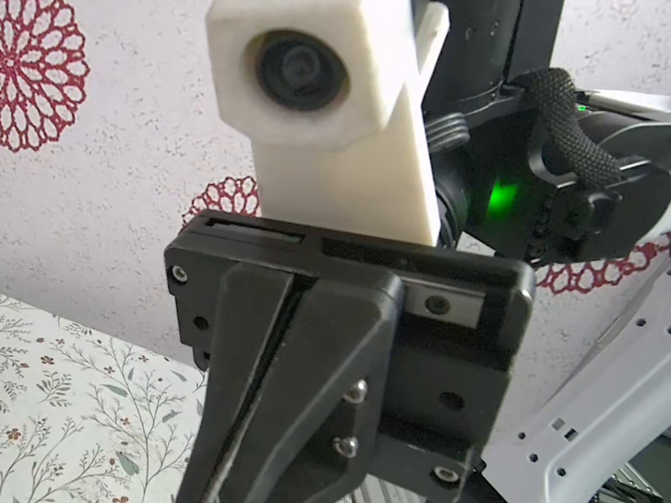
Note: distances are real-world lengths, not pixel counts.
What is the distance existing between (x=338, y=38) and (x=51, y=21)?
625 mm

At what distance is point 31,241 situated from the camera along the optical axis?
2.102 ft

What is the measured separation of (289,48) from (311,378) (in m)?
0.069

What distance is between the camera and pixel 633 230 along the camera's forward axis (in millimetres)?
266

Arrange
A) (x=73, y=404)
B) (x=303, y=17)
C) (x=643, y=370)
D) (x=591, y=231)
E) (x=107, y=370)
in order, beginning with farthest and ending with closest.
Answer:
1. (x=107, y=370)
2. (x=73, y=404)
3. (x=643, y=370)
4. (x=591, y=231)
5. (x=303, y=17)

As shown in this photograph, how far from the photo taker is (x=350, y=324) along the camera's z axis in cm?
13.4

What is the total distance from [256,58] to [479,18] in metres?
0.110

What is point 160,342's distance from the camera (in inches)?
28.66

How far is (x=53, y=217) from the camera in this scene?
63.7 centimetres

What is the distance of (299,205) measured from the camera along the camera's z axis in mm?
159

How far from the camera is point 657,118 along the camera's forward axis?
296 mm

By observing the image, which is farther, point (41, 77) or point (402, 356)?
point (41, 77)

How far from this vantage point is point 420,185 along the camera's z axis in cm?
14.1

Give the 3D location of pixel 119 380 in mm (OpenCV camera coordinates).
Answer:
(-258, 148, 561)

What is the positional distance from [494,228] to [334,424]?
0.445 feet

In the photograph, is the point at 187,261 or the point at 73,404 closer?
the point at 187,261

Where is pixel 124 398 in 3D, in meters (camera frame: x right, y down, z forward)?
(-0.242, 0.162, 0.538)

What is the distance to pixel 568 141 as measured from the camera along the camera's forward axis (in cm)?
24.0

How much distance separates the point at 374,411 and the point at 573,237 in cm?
12.7

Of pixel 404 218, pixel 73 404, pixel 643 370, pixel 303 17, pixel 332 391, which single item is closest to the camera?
pixel 303 17

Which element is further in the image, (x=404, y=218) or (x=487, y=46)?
(x=487, y=46)

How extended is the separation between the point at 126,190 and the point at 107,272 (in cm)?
12.2

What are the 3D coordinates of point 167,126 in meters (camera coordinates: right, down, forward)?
(-0.214, -0.154, 0.631)
